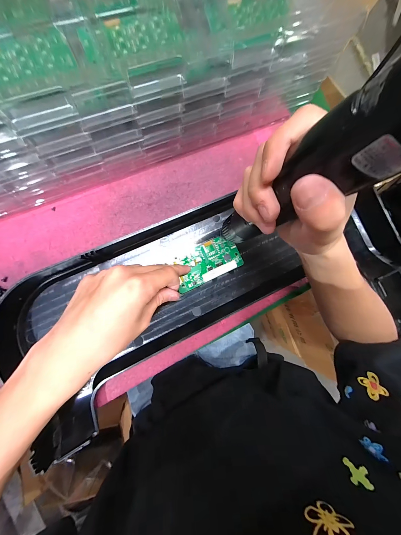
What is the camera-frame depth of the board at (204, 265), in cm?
28.3
